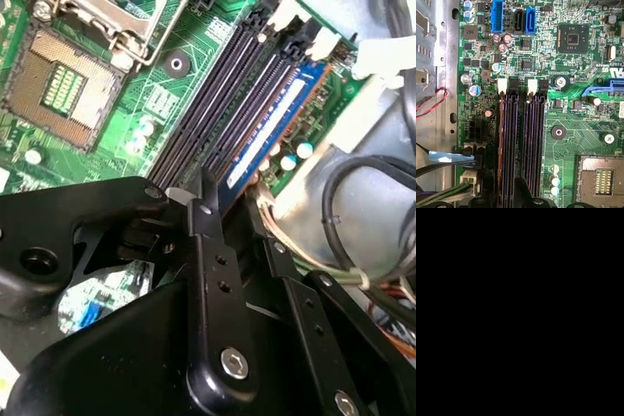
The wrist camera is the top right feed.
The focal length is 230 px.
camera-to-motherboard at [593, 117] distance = 189 mm
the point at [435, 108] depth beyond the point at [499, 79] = 27 mm
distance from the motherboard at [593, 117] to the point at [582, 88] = 24 mm
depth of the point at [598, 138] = 190 mm
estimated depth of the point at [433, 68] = 181 mm
